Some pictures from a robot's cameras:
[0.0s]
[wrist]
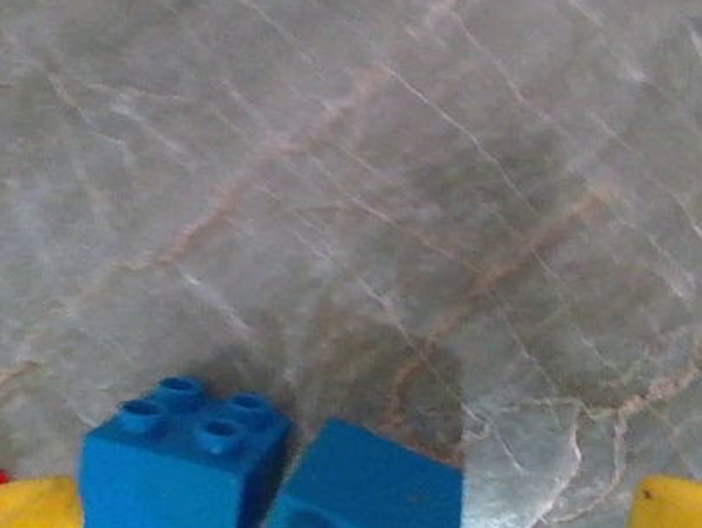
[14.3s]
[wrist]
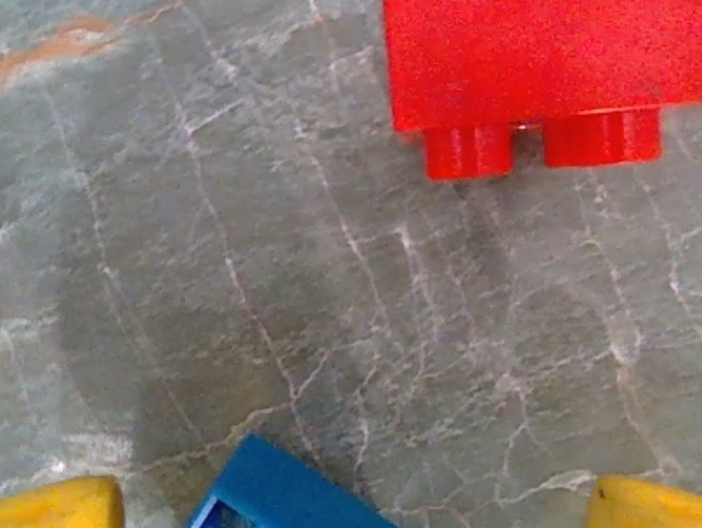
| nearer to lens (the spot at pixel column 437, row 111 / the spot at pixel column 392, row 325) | the spot at pixel column 437, row 111 |
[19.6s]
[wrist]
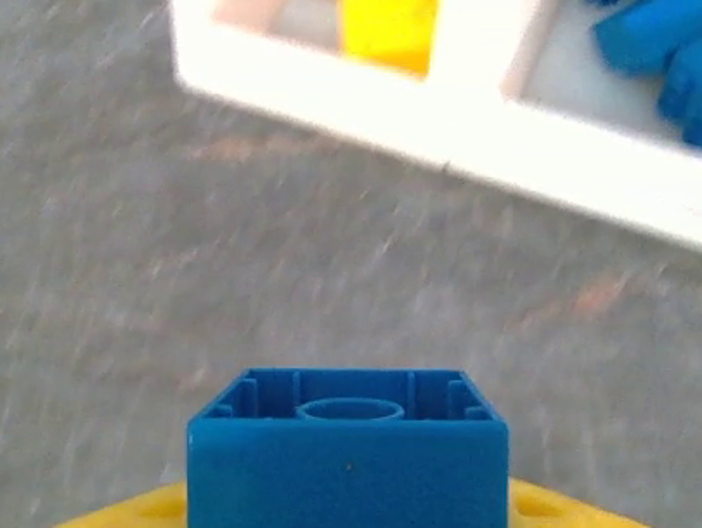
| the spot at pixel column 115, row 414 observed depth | 27.8 cm |
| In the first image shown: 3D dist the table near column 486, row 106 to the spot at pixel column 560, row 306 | 4.3 cm |
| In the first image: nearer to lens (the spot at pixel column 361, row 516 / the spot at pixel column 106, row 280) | the spot at pixel column 361, row 516 |
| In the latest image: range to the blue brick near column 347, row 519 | 6.6 cm |
